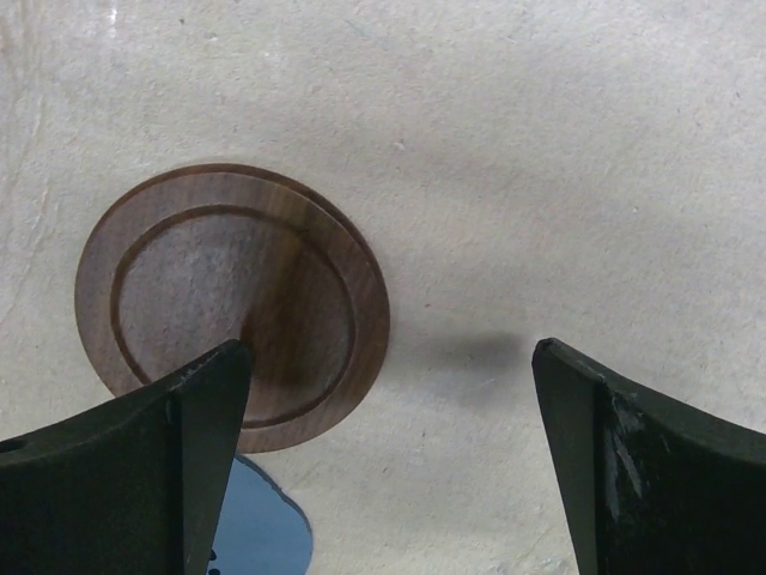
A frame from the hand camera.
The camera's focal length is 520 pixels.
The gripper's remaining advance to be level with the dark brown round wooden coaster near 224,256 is 1.7 centimeters.
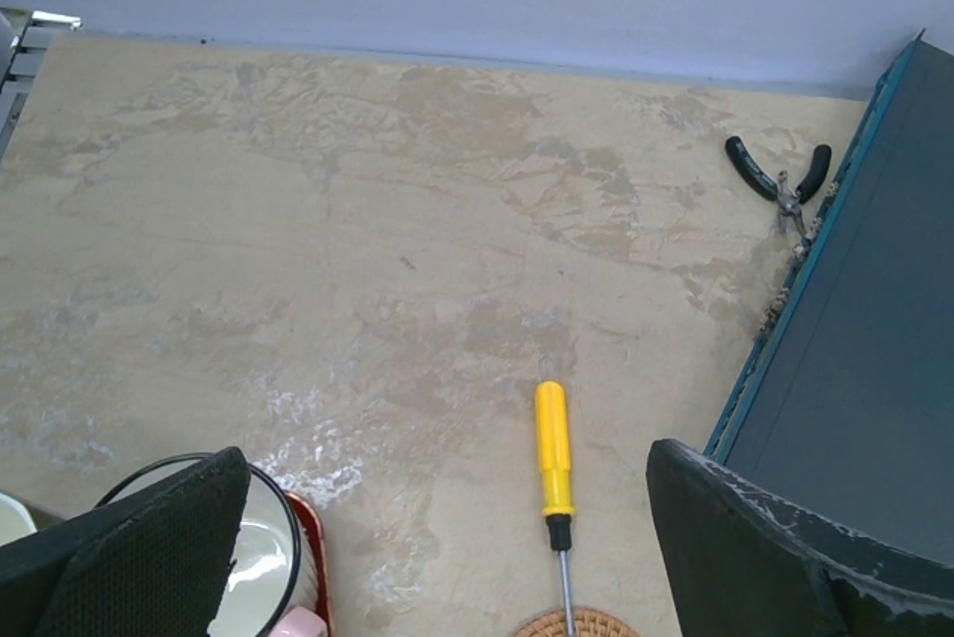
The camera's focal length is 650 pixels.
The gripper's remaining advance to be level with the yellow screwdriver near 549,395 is 16.1 centimeters.
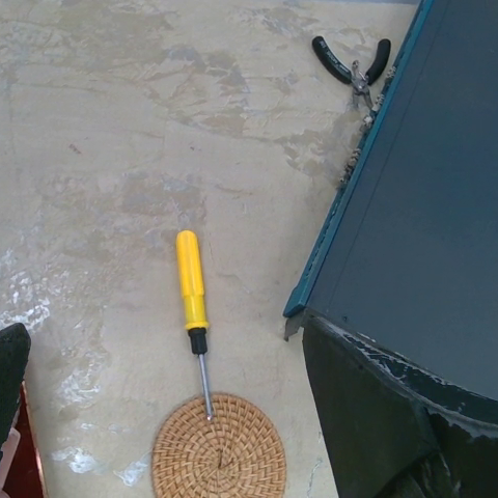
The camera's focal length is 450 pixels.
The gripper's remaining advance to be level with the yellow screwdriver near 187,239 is 17.1 centimeters.
